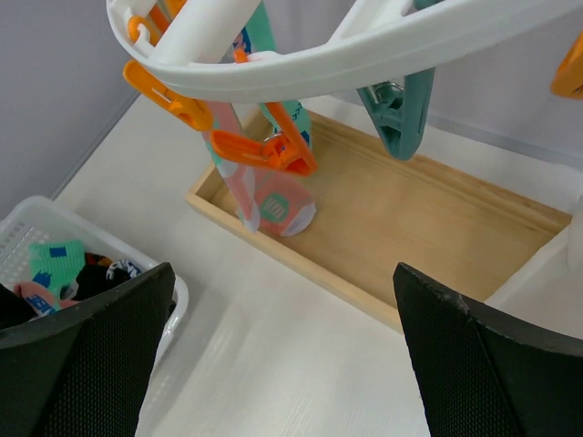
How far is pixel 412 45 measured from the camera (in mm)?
90

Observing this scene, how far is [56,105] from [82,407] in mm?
772

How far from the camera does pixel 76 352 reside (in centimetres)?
8.1

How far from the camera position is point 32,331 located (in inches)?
3.14

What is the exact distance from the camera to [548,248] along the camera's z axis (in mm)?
463

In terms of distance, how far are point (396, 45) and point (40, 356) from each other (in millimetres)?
106

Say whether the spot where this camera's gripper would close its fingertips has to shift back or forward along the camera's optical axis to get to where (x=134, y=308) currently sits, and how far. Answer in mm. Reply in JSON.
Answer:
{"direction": "back", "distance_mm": 38}

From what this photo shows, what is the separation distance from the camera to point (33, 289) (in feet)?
1.445

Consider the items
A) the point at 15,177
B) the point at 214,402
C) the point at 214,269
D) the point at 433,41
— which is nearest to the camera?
the point at 433,41

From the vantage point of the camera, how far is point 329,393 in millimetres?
465

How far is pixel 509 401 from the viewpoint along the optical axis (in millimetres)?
74

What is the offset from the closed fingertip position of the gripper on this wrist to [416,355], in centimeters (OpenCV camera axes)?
(4.8, 2.7, -2.4)

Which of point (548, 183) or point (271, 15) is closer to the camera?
point (548, 183)

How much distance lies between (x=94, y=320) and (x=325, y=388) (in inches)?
17.19

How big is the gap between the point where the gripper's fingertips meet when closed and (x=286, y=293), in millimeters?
389

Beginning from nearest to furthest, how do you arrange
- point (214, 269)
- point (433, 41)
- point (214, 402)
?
point (433, 41)
point (214, 402)
point (214, 269)

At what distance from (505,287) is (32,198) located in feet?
2.320

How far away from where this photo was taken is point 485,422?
0.082 m

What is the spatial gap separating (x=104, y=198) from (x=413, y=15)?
2.262 ft

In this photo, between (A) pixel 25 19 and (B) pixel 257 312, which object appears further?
(A) pixel 25 19

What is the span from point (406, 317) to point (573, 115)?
53.6 centimetres

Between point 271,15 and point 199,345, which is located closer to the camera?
point 199,345

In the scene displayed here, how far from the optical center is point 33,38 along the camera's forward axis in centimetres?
60.9

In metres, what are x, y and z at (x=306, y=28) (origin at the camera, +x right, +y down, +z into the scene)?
(0.026, -0.328, 0.603)

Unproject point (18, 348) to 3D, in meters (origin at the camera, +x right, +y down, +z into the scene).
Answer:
(-0.052, 0.024, 0.067)

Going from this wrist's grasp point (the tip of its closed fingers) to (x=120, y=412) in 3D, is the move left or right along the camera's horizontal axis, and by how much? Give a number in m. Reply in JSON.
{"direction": "left", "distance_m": 0.046}

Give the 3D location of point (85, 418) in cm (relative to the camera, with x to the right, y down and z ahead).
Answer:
(-5.0, 4.7, 8.5)
